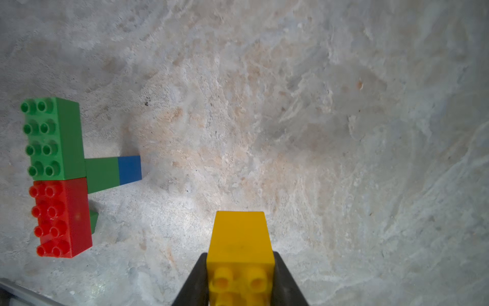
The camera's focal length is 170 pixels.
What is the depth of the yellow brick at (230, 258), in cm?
8.4
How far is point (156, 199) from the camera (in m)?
0.241
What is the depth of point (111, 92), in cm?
23.7
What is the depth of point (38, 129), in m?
0.142
